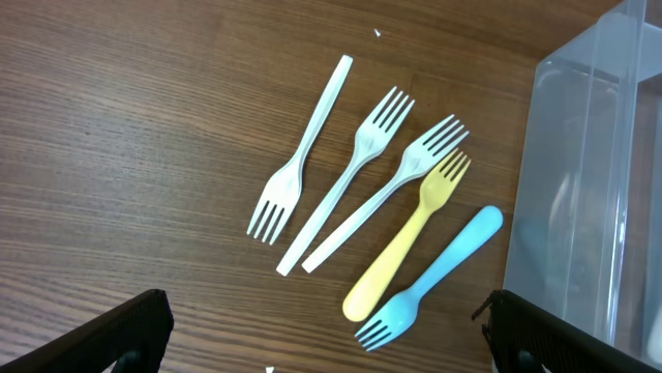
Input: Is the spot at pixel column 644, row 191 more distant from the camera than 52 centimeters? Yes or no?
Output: no
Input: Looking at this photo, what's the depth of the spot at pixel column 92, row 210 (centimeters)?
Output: 23 centimeters
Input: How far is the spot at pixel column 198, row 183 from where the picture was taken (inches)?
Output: 10 inches
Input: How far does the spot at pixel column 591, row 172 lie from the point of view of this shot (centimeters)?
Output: 23 centimeters
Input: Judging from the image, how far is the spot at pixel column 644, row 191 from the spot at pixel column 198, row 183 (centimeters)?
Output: 40 centimeters
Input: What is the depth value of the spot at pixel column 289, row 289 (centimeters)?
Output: 25 centimeters
